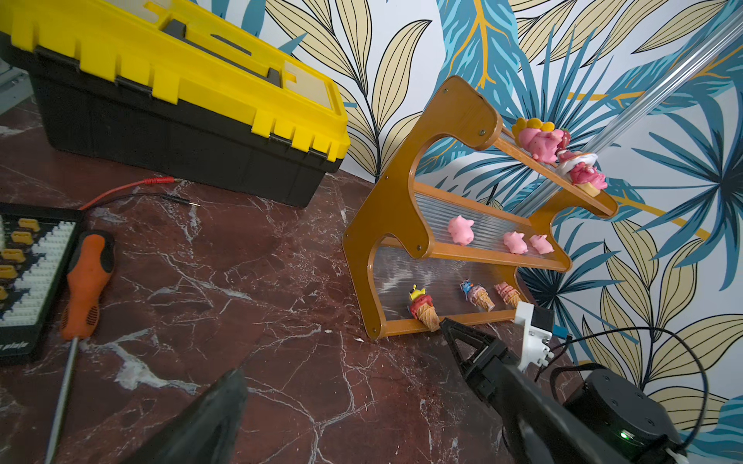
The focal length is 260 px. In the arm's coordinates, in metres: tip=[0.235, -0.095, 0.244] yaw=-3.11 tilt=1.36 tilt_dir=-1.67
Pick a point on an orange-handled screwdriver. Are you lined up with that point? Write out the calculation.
Orange-handled screwdriver: pixel (86, 281)
Spot straight below the gripper: below the image
Gap right in the image: about -0.173 m
Gap up in the image: about 0.114 m
Image right, in the arm's axes = (cos(yaw), sin(yaw)) = (cos(-3.11), sin(-3.11)) = (-1.000, -0.032)
Image up, in the arm's axes = (-sin(yaw), cos(yaw)) = (0.032, -1.000)
Move = gap right * image right + gap up * image up = -0.173 * (-1.000, -0.032) + 0.114 * (0.032, -1.000) = (0.177, -0.108) m
New position = tip + move = (0.235, -0.095) + (0.177, -0.108) = (0.412, -0.203) m
Distance to move = sqrt(0.177^2 + (-0.108)^2) = 0.207 m
Lined up (within 0.02 m)? 0.207 >= 0.02, so no
